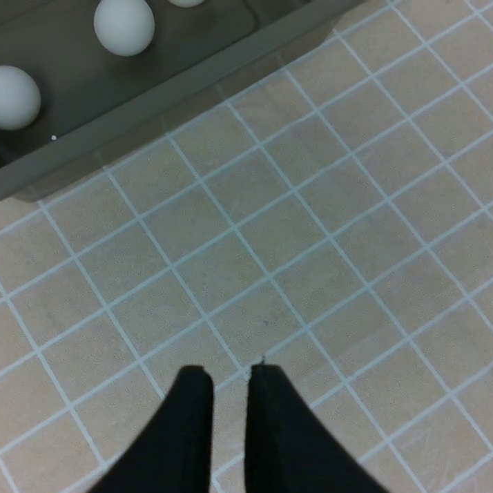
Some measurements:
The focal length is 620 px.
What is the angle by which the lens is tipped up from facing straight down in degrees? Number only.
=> 19
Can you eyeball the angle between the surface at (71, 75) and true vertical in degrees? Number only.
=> 89
